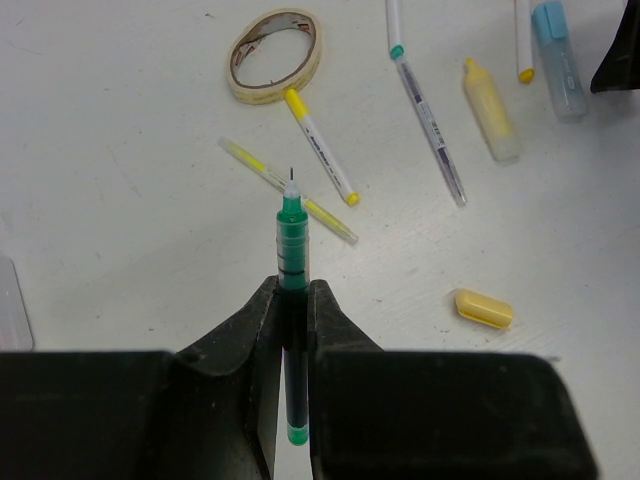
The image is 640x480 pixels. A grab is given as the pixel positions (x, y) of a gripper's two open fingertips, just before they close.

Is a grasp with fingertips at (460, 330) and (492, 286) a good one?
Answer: Yes

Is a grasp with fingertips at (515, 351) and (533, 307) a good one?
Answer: No

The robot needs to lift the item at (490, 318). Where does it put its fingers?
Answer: [[476, 337], [490, 286]]

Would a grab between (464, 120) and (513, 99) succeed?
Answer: Yes

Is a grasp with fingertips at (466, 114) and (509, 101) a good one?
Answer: Yes

